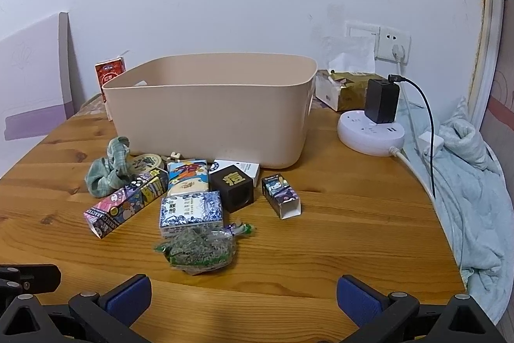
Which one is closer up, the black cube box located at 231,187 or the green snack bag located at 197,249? Closer: the green snack bag
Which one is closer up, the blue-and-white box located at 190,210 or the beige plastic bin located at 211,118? Closer: the blue-and-white box
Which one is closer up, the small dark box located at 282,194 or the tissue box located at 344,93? Closer: the small dark box
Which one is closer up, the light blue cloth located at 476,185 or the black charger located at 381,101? Closer: the black charger
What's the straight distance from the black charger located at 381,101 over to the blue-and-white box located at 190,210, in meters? About 0.334 meters, straight-line.
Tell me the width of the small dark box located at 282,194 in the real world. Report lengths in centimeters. That'd be about 3.0 centimeters.
